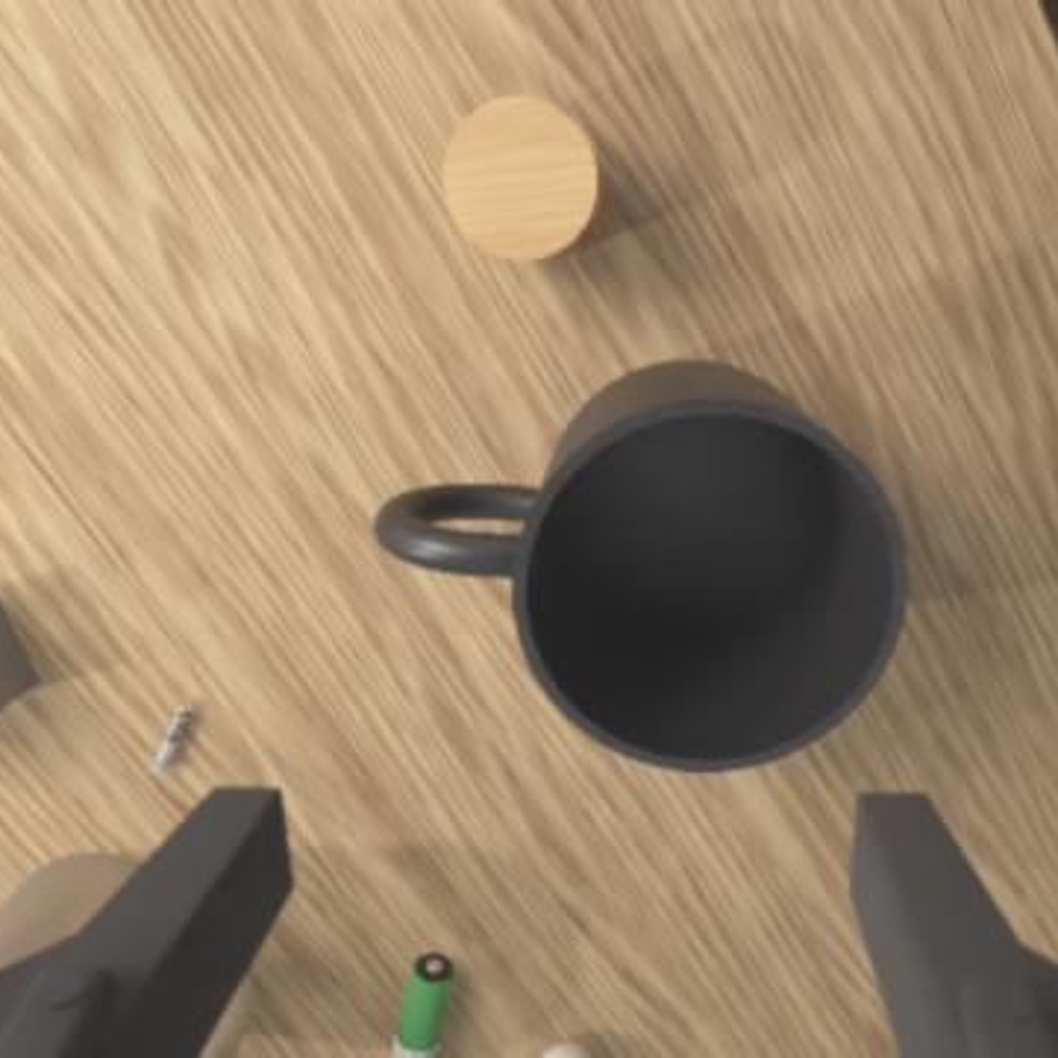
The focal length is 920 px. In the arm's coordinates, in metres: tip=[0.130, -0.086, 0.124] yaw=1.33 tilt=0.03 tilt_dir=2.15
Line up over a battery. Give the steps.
Battery: pixel (424, 1006)
Going straight down, the gripper lands at: (603, 527)
Error right in the image ≈ -0.058 m
Error up in the image ≈ -0.158 m
Image right, in the arm's axes = (cos(yaw), sin(yaw)) = (cos(1.33), sin(1.33)) = (0.238, 0.971)
Image up, in the arm's axes = (-sin(yaw), cos(yaw)) = (-0.971, 0.238)
Move = error right × image right + error up × image up = -0.058 × (0.238, 0.971) + (-0.158) × (-0.971, 0.238) = (0.140, -0.094) m
Target = tip + move = (0.130, -0.086) + (0.140, -0.094) = (0.270, -0.180) m
Length of the move = √(0.140² + (-0.094)²) = 0.169 m
Already lined up (within 0.02 m)? 0.169 ≥ 0.02, so no
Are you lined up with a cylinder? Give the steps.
Cylinder: pixel (524, 180)
Going straight down, the gripper lands at: (603, 527)
Error right in the image ≈ -0.015 m
Error up in the image ≈ 0.090 m
Image right, in the arm's axes = (cos(yaw), sin(yaw)) = (cos(1.33), sin(1.33)) = (0.238, 0.971)
Image up, in the arm's axes = (-sin(yaw), cos(yaw)) = (-0.971, 0.238)
Move = error right × image right + error up × image up = -0.015 × (0.238, 0.971) + 0.090 × (-0.971, 0.238) = (-0.091, 0.007) m
Target = tip + move = (0.130, -0.086) + (-0.091, 0.007) = (0.039, -0.079) m
Length of the move = √((-0.091)² + 0.007²) = 0.091 m
Lined up (within 0.02 m)? 0.091 ≥ 0.02, so no
